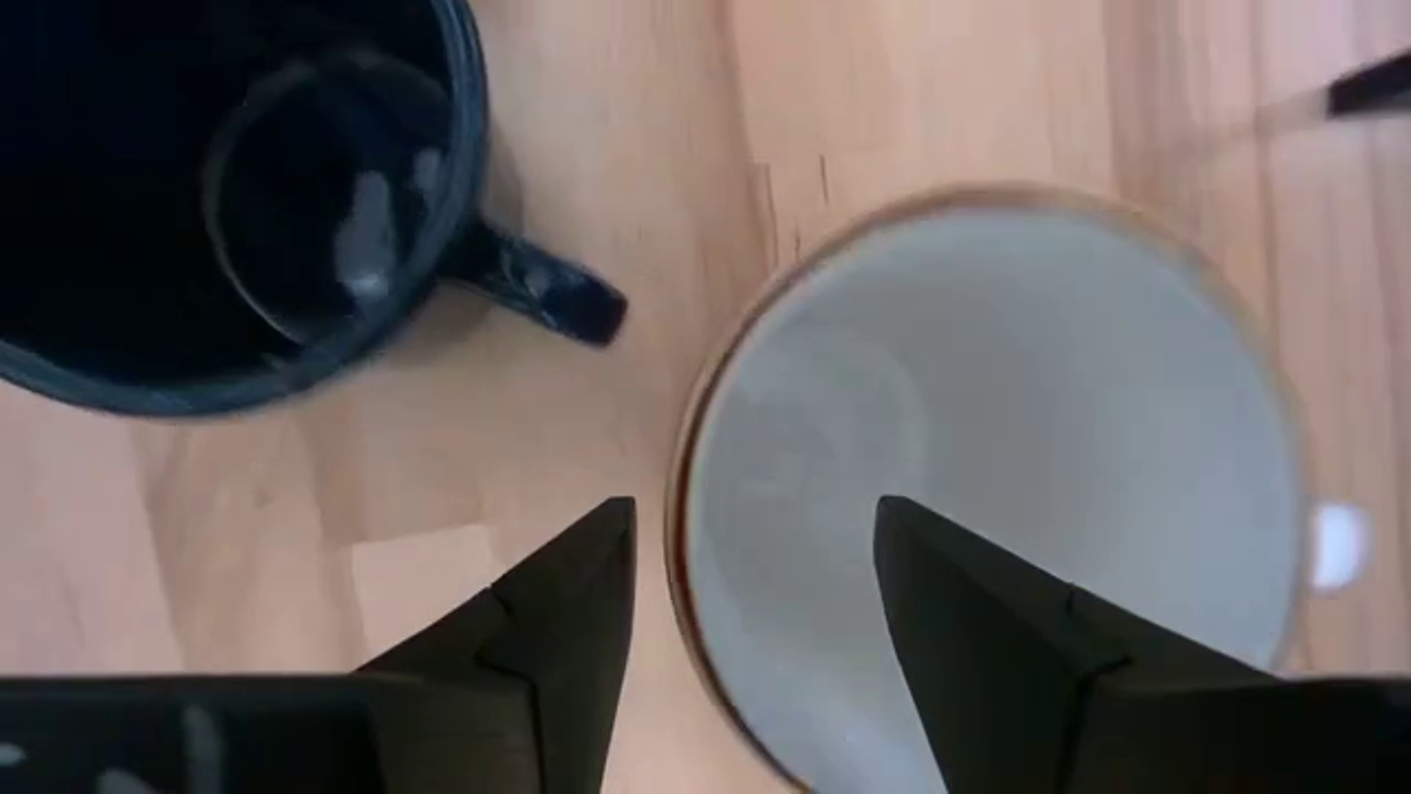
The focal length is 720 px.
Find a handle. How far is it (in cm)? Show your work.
Location: (508, 267)
Endpoints: (523, 313), (551, 255)
Size in the image = √((551 − 523)² + (313 − 255)²) = 64 px
Real size ≈ 1.3 cm
Distance from the camera = focal length × real size / size in the image = 720 × 1.3 / 64 = 14.6 cm
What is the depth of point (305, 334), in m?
0.199
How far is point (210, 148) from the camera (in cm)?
19.1
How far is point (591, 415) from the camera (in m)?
0.210
